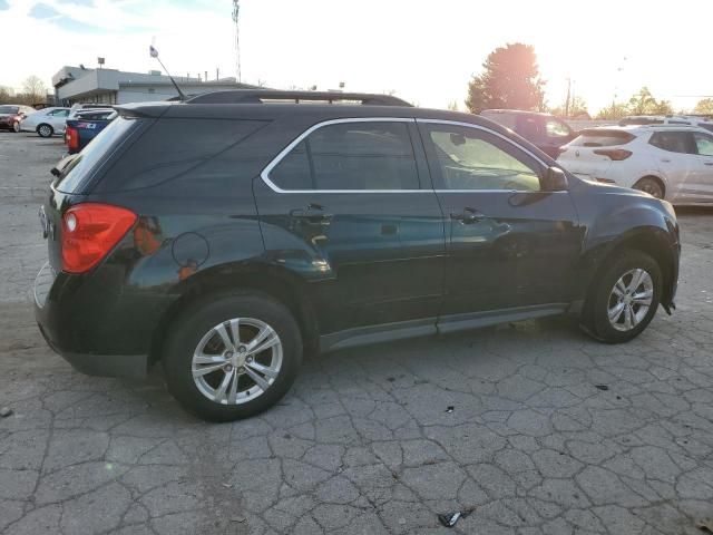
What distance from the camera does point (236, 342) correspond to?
3107 millimetres

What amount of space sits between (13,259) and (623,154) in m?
9.08

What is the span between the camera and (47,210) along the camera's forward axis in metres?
3.24

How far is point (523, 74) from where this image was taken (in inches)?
2249

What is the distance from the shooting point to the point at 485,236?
12.2 ft

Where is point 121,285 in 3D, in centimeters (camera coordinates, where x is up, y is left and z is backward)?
(-9, 114, -283)

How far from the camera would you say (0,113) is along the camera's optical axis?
34.0m

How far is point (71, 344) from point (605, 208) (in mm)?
3550

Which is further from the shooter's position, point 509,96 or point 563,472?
point 509,96

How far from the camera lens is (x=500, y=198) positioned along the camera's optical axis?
12.5 ft

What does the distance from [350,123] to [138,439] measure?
210cm

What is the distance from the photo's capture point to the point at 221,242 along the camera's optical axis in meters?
2.96

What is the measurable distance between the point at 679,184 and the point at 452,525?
9737 mm

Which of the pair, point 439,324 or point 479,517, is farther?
point 439,324

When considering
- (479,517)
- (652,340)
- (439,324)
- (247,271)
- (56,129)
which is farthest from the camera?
(56,129)

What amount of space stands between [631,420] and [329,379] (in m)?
1.81

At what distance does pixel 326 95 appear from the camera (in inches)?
141

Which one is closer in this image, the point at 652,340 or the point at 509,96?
the point at 652,340

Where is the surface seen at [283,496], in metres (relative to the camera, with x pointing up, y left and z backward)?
(-1.02, 0.33, -2.61)

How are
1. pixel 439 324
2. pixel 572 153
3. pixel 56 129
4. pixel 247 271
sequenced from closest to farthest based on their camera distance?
pixel 247 271
pixel 439 324
pixel 572 153
pixel 56 129

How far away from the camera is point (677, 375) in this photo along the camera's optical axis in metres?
3.97

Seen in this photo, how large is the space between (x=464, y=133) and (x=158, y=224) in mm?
2057

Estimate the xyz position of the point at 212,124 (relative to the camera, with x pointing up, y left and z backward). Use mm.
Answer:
(762, 768, -3107)
